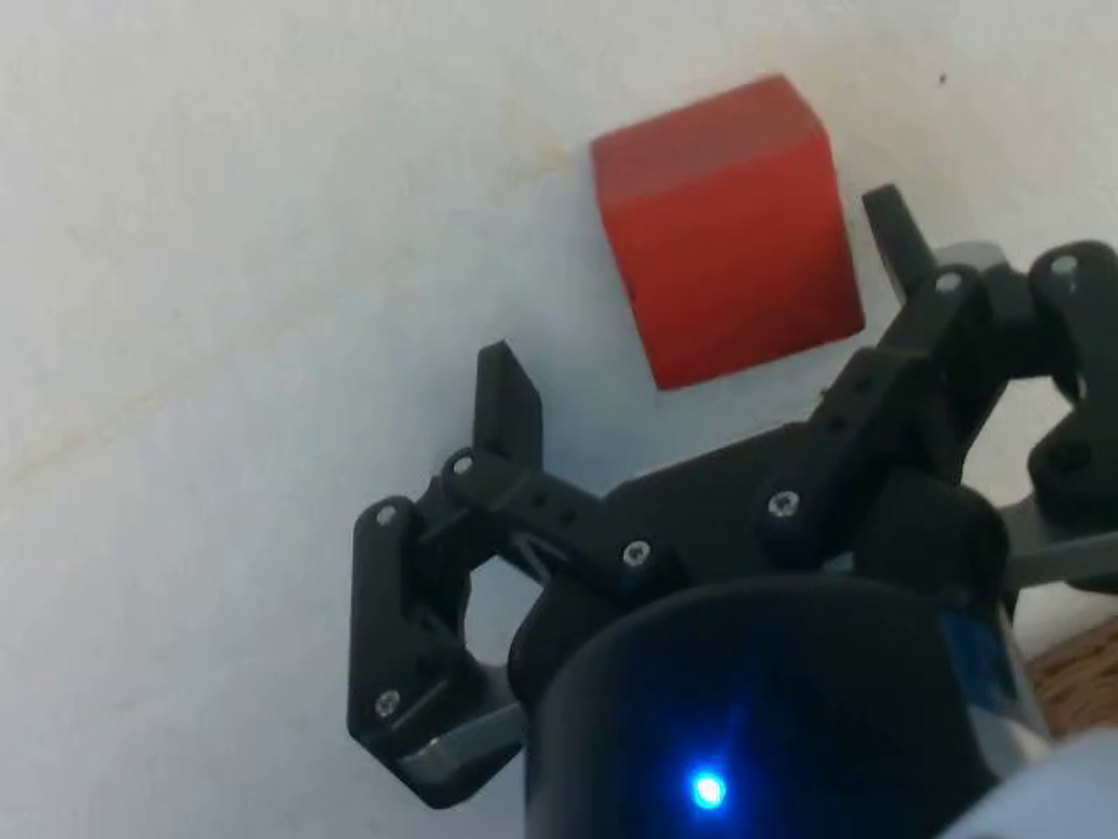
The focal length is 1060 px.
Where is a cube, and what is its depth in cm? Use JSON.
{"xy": [731, 228], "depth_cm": 22.4}
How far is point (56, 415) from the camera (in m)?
0.308
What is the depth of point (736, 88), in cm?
25.9
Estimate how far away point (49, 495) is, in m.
0.323
